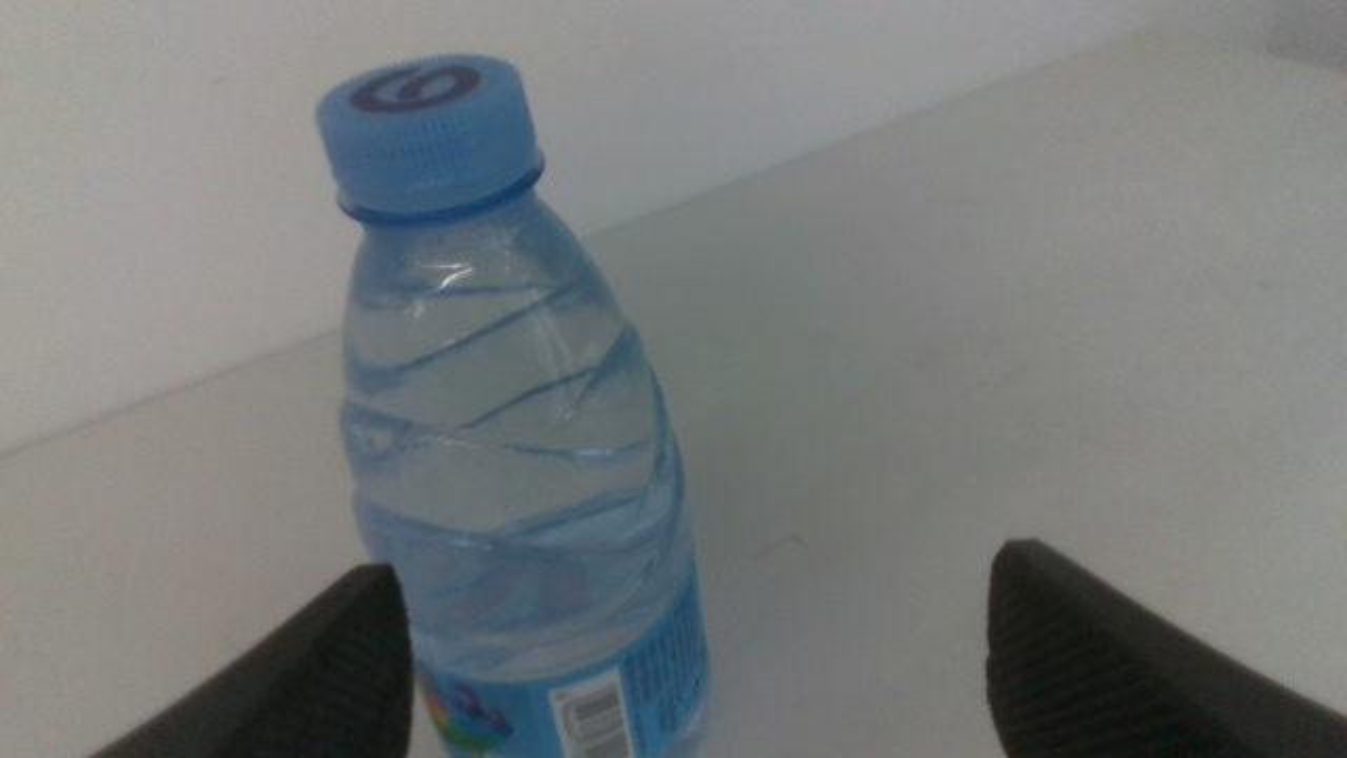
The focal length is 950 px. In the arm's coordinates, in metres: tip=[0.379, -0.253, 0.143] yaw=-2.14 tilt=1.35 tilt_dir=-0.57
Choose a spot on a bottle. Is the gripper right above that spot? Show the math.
Bottle: pixel (550, 586)
Spot straight below the gripper: below the image
Offset right in the image: about -0.031 m
Offset up in the image: about 0.054 m
Image right, in the arm's axes = (cos(yaw), sin(yaw)) = (cos(-2.14), sin(-2.14)) = (-0.539, -0.842)
Image up, in the arm's axes = (-sin(yaw), cos(yaw)) = (0.842, -0.539)
Move = offset right * image right + offset up * image up = -0.031 * (-0.539, -0.842) + 0.054 * (0.842, -0.539) = (0.062, -0.003) m
Target = tip + move = (0.379, -0.253) + (0.062, -0.003) = (0.441, -0.256) m
Distance to move = sqrt(0.062^2 + (-0.003)^2) = 0.062 m
Lined up (within 0.02 m)? 0.062 >= 0.02, so no
